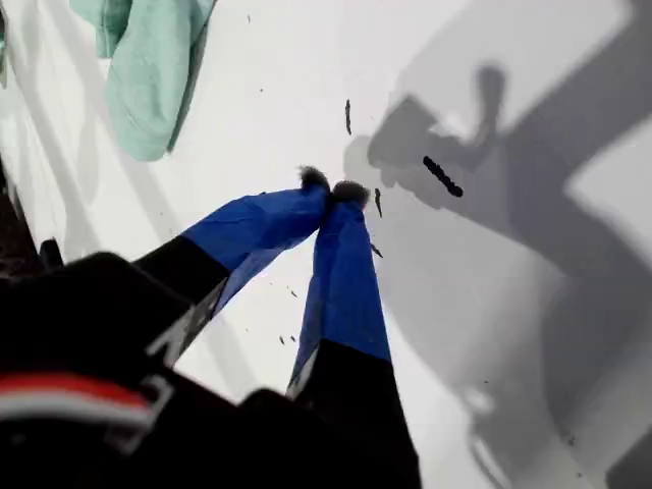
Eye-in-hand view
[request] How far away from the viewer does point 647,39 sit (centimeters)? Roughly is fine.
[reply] 11cm.
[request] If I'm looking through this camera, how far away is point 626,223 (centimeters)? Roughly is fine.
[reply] 12cm.
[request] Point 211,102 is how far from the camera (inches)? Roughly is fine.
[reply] 10in.
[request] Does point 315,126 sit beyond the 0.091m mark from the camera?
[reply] Yes.
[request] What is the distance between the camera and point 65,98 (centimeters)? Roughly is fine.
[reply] 44cm.
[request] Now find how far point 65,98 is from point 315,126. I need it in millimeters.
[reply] 335mm.
